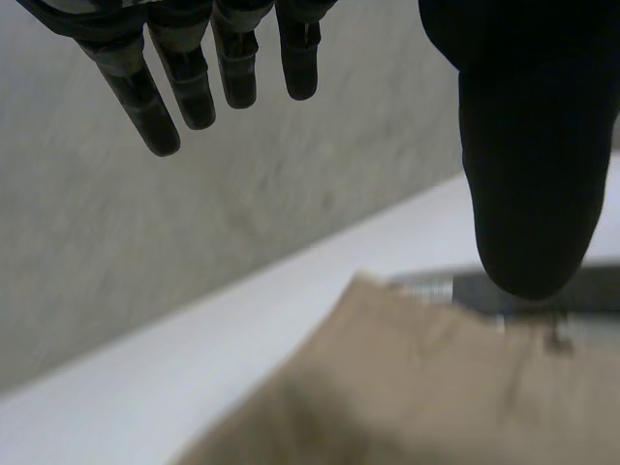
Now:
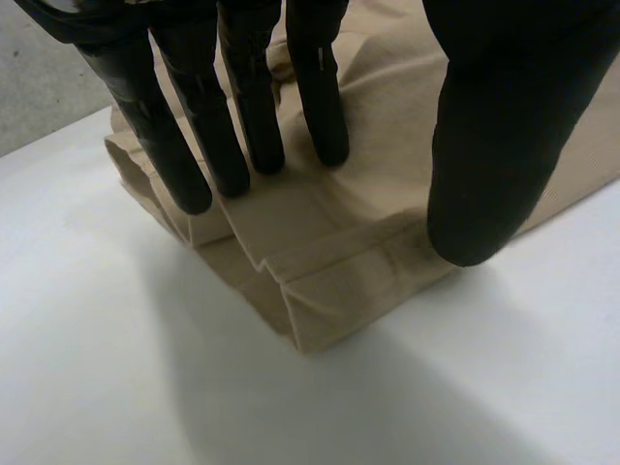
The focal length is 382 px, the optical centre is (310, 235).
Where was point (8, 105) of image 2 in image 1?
[90, 319]
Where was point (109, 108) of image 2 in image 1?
[168, 320]
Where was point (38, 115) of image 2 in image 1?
[111, 326]
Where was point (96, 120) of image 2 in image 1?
[154, 337]
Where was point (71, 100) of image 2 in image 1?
[139, 312]
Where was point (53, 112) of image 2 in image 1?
[123, 323]
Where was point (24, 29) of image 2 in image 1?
[116, 263]
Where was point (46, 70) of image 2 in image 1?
[125, 291]
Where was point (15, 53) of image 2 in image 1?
[106, 281]
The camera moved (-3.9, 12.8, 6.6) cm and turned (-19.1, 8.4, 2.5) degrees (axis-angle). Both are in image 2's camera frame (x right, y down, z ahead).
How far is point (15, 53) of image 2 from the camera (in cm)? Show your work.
Same point in image 1: (106, 281)
Lens distortion: small
Corrected for the turn = (106, 281) rotated by (19.1, -8.4, -2.5) degrees = (23, 162)
Parallax in y = 162 - 53 = 109 px
Pixels from centre = 162 - 235 = -73 px
Depth = (focal length * move down - pixels from centre * move ahead) / parallax = (382 * 12.8 - (-73) * 6.6) / 109 = (4889.6 - (-481.8)) / 109 = 5371.4 / 109 = 49.3 cm
